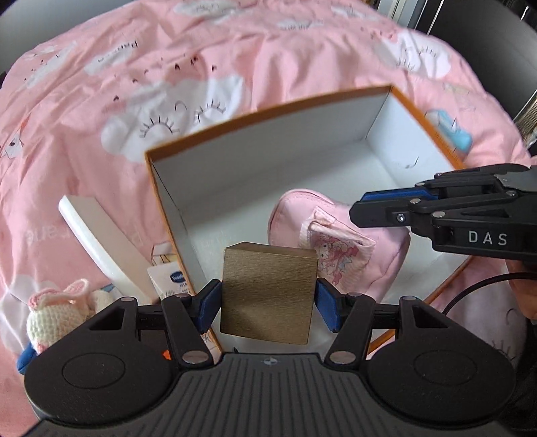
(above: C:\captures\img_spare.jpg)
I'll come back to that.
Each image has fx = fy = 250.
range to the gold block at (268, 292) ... 141 mm.
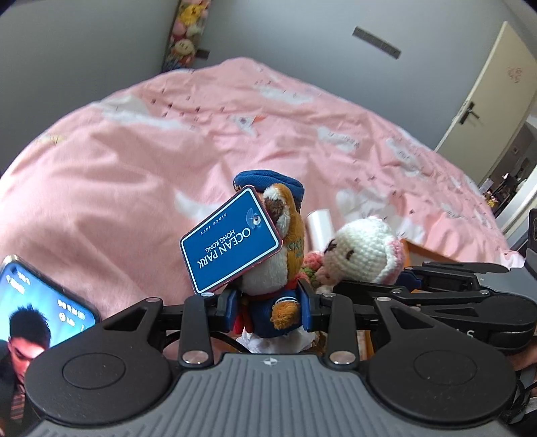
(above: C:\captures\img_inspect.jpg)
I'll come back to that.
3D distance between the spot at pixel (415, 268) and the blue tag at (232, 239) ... 158 mm.
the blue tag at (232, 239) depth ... 126 mm.
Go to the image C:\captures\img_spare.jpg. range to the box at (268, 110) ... 217 mm.
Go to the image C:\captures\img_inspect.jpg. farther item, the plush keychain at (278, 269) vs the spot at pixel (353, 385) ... The plush keychain at (278, 269).
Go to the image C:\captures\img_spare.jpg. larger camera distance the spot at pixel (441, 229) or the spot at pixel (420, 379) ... The spot at pixel (441, 229).
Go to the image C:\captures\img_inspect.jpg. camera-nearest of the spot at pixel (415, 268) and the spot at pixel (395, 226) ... The spot at pixel (415, 268).
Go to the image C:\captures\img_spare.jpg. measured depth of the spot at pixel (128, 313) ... 78 mm.
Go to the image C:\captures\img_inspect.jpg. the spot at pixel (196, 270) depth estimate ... 131 mm.
